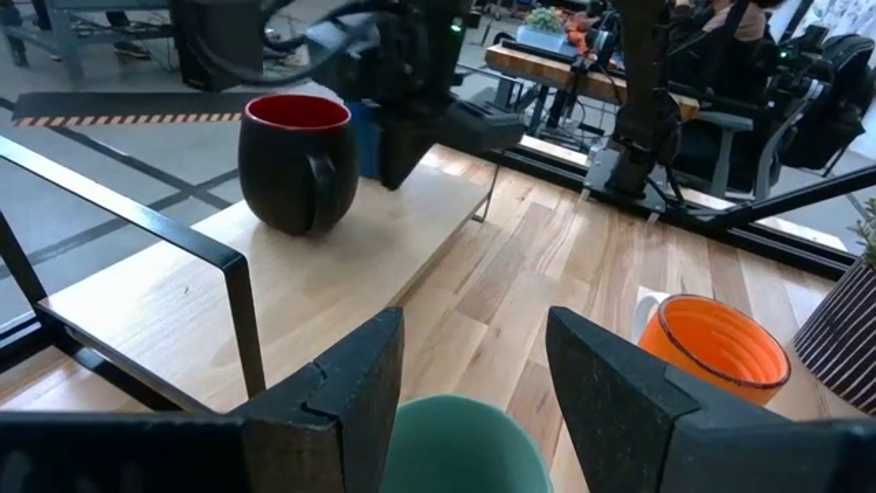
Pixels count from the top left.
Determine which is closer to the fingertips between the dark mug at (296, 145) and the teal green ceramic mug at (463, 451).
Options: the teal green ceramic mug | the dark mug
the teal green ceramic mug

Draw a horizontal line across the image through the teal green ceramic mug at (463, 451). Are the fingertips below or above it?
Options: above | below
above

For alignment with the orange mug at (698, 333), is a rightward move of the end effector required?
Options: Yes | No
Yes

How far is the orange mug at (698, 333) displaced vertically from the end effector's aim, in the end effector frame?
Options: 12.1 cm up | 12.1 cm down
12.1 cm down

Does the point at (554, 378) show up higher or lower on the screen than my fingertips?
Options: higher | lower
lower

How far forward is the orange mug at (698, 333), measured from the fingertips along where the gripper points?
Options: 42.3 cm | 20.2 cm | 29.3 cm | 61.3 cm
20.2 cm

